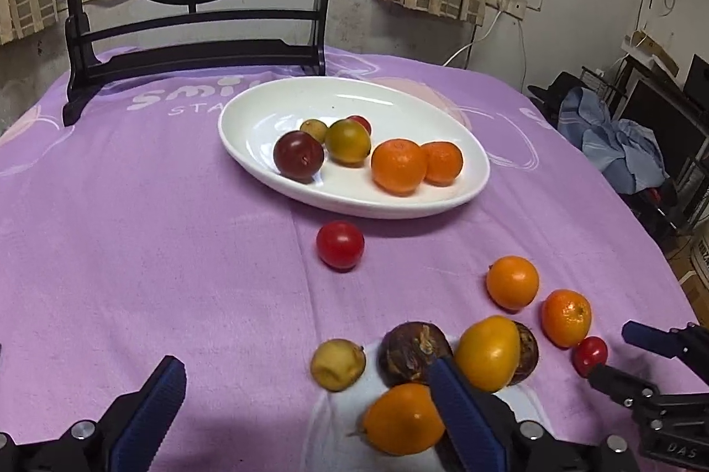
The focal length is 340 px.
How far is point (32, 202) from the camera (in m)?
0.231
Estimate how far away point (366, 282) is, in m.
0.215
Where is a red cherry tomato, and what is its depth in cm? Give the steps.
Pixel: (340, 239)
Edges: (332, 268), (347, 222)
Size in pixels = √((347 - 332)² + (268 - 222)²) = 48 px
Physical size ≈ 3.0 cm
Distance = focal length × physical size / size in pixels = 340 × 3.0 / 48 = 21.2 cm
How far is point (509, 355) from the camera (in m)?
0.143
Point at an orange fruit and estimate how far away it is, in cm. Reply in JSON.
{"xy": [399, 165], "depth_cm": 24.5}
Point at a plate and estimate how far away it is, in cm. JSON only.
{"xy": [267, 110], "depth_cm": 33.0}
